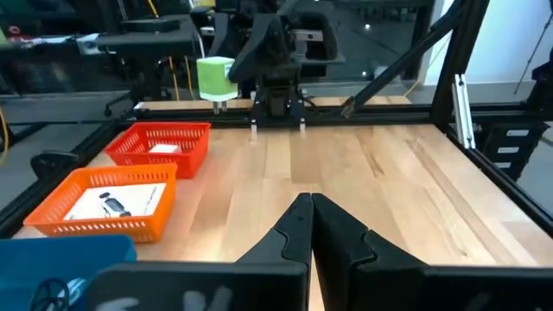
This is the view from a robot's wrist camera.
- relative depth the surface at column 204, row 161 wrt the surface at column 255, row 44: 0.24 metres.
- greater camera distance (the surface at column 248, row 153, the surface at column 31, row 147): The surface at column 31, row 147.
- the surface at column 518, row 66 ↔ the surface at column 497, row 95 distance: 0.51 metres.
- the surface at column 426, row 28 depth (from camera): 2.91 metres.
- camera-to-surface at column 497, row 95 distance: 2.87 metres.
